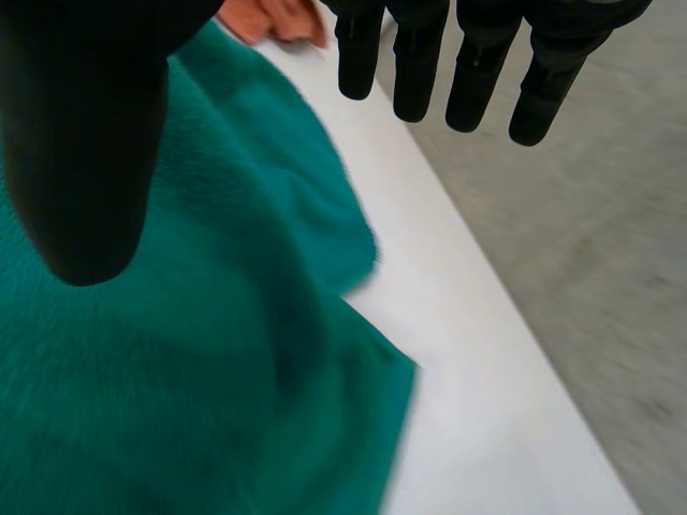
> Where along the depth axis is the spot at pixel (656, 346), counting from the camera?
45.5 cm
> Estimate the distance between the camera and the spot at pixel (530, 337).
53.9 cm
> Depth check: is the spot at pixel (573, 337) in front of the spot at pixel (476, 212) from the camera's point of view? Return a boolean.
true
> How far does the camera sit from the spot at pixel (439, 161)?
71.0 cm
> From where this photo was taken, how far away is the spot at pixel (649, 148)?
48.9 cm
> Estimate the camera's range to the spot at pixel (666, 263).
46.0 cm
